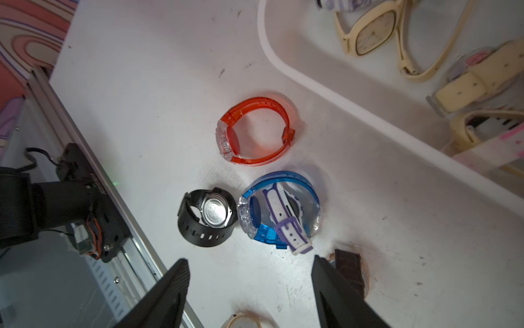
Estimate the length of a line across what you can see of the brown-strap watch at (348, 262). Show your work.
Real size ≈ 4.4 cm
Edges: (335, 249), (369, 284)
Size in pixels = √((369 − 335)² + (284 − 249)²) = 49 px
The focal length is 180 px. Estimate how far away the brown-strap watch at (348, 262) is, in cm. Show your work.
Depth = focal length × real size ÷ size in pixels = 180 × 4.4 ÷ 49 = 16.2 cm
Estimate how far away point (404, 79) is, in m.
0.155
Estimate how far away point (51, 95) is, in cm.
34.5
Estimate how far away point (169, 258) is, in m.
0.249
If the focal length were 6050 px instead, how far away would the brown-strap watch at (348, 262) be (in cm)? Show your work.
Depth = focal length × real size ÷ size in pixels = 6050 × 4.4 ÷ 49 = 543.3 cm
